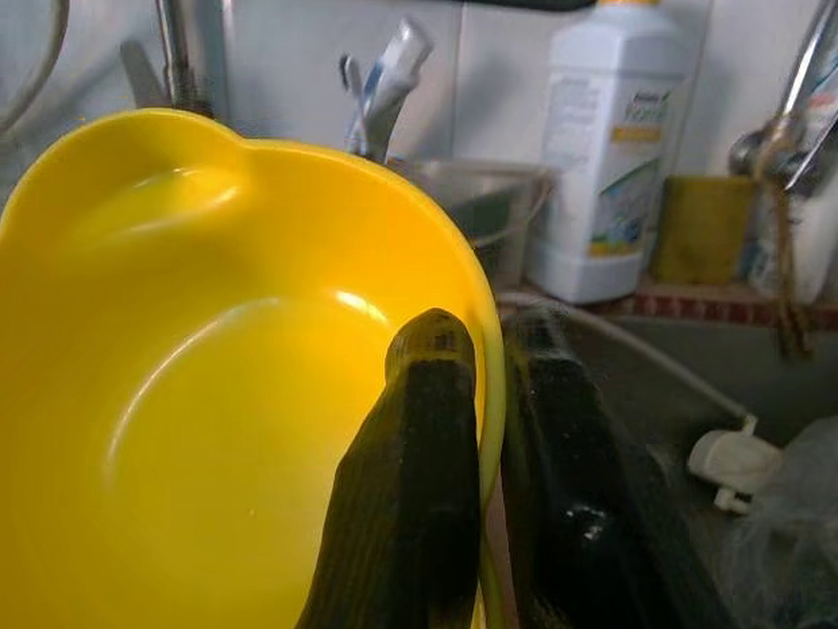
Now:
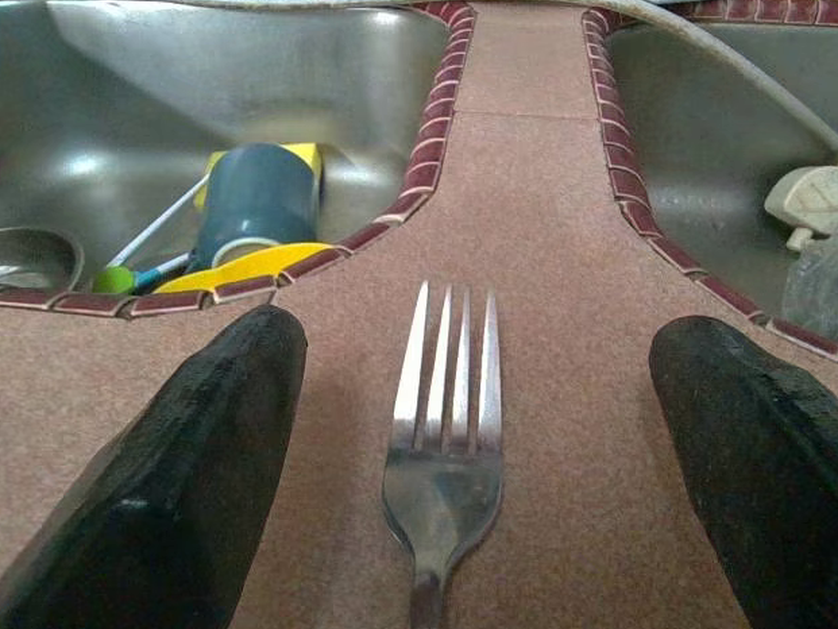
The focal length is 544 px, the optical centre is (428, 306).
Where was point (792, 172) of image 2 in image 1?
[705, 435]
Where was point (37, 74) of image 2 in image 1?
out of view
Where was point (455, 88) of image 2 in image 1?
hidden
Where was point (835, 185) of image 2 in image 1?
[745, 449]
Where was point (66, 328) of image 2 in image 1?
out of view
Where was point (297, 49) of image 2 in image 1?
hidden
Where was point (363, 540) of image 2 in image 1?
out of view
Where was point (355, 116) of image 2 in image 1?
hidden
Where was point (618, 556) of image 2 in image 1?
out of view
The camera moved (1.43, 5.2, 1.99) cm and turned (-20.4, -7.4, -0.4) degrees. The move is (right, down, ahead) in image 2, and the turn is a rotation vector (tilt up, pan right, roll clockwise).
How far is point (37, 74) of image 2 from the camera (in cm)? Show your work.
In image 1: out of view, so can't triangulate
Depth by eye ≈ 43.6 cm
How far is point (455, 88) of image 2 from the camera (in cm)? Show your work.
In image 1: hidden, so can't triangulate
Depth by eye ≈ 25.5 cm
